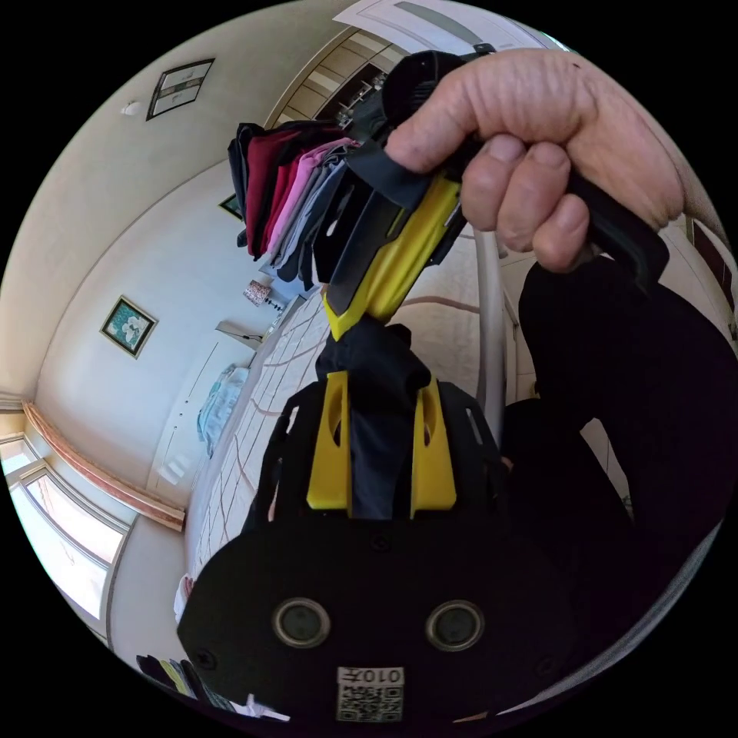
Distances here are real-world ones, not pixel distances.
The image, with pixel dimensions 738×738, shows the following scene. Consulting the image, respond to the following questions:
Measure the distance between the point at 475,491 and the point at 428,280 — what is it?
34.3 centimetres

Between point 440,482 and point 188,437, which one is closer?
point 440,482

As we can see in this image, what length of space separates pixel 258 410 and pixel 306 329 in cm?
34.4

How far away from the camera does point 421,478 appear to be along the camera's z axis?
67mm

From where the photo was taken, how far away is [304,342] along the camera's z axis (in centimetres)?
68.0

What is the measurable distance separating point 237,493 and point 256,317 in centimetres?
225.1

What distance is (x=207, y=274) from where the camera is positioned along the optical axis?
188.9cm

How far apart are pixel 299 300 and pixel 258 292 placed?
0.492m

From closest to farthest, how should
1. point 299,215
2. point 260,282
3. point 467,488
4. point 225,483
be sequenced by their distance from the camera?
point 467,488, point 299,215, point 225,483, point 260,282

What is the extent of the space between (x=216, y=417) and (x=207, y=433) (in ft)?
0.569

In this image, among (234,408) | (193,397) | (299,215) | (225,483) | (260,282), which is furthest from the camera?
(260,282)

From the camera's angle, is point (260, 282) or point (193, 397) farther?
point (260, 282)

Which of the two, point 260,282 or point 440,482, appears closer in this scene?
point 440,482

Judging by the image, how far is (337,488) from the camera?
6.5 centimetres

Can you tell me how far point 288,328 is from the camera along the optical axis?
3.529 ft

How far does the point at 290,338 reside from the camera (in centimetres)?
90.0

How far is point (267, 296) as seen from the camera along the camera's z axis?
7.437 ft

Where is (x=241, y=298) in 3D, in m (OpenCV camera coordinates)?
(-1.542, -0.896, 2.151)

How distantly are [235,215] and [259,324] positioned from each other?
1.630 m

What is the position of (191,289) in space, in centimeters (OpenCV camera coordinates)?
(-203.3, -96.1, 177.8)

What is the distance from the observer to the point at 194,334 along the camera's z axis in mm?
1819

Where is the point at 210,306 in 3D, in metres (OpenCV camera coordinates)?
(-1.815, -0.771, 1.928)

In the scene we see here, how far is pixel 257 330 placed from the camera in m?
2.253
